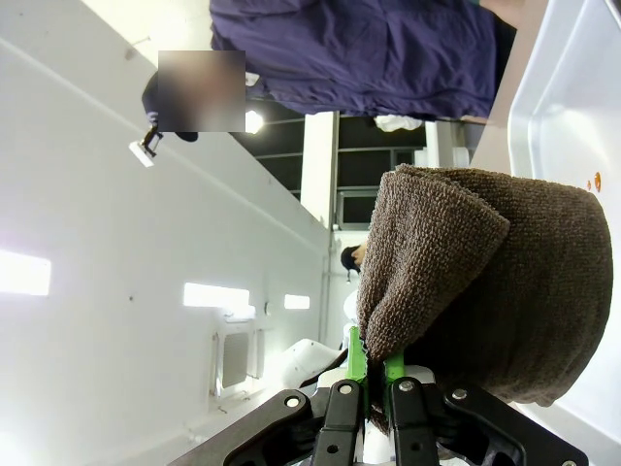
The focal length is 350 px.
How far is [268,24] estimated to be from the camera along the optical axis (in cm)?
57.9

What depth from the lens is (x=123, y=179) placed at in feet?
6.424

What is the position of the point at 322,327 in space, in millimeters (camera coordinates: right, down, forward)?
(269, 1305, 5405)

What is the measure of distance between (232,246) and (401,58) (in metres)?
2.690

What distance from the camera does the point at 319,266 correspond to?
524.3 centimetres

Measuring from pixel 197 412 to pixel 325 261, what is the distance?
3353 millimetres

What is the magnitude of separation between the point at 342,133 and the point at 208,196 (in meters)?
3.867

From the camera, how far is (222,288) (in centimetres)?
297.1

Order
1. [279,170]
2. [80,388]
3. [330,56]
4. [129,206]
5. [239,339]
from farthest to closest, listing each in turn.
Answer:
[279,170] → [239,339] → [129,206] → [80,388] → [330,56]

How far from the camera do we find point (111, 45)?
1.730m

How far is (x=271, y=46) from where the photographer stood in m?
0.615

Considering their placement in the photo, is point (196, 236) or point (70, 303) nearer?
point (70, 303)

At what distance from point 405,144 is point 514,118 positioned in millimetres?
5906

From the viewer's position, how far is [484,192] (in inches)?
4.22

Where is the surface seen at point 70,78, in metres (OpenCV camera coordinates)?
(-1.299, -0.915, 1.504)

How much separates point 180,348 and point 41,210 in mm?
1437

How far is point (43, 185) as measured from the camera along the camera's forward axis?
142.2 centimetres

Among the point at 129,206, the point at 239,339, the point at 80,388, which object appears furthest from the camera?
the point at 239,339

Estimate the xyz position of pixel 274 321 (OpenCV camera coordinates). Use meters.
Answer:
(-0.348, 0.871, 3.879)

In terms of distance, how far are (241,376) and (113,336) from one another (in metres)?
1.610

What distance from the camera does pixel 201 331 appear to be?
8.769 feet

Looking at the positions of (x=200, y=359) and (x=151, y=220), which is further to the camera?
(x=200, y=359)

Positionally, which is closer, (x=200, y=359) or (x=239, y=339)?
(x=200, y=359)
